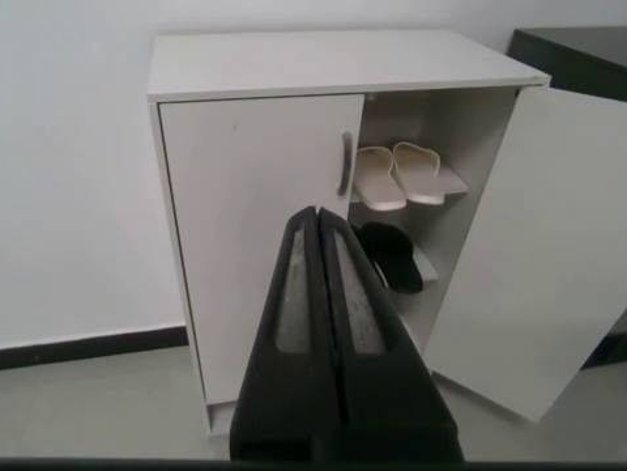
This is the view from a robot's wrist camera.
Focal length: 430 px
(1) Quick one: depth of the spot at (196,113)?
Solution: I'd say 45.7 centimetres.
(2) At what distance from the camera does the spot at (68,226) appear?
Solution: I'd say 79.9 centimetres.
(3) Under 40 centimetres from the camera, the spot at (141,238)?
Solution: No.
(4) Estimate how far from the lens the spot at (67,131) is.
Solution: That's 69.5 centimetres.
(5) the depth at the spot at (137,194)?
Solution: Looks like 79.7 centimetres.
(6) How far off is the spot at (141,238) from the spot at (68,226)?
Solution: They're about 13.8 centimetres apart.
